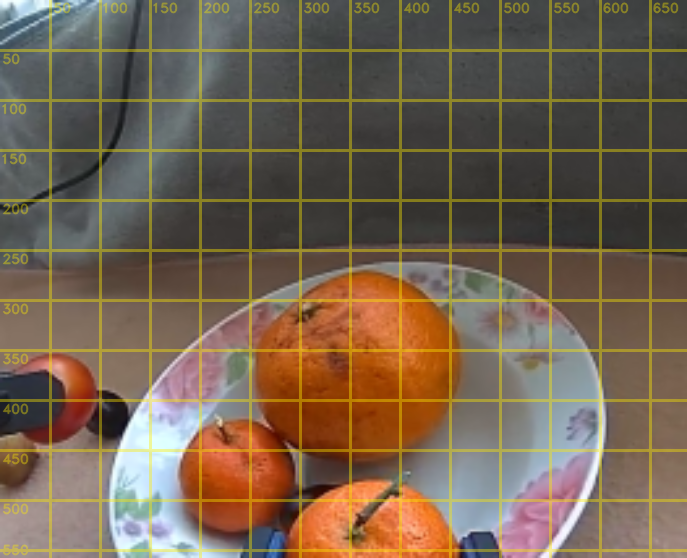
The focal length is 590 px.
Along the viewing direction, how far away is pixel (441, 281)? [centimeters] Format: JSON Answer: {"value_cm": 25}
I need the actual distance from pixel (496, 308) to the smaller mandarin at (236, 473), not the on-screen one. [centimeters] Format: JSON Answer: {"value_cm": 12}
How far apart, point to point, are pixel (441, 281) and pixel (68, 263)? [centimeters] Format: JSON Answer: {"value_cm": 30}
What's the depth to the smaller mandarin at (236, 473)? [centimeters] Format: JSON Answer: {"value_cm": 18}
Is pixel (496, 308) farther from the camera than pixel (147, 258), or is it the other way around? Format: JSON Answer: {"value": "pixel (147, 258)"}
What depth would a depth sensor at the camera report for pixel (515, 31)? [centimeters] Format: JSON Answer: {"value_cm": 21}
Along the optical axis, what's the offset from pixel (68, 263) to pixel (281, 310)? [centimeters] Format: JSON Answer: {"value_cm": -14}
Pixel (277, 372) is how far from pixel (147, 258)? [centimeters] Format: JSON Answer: {"value_cm": 21}
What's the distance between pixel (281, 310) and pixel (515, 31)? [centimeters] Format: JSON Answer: {"value_cm": 16}
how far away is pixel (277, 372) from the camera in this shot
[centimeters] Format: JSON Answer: {"value_cm": 19}
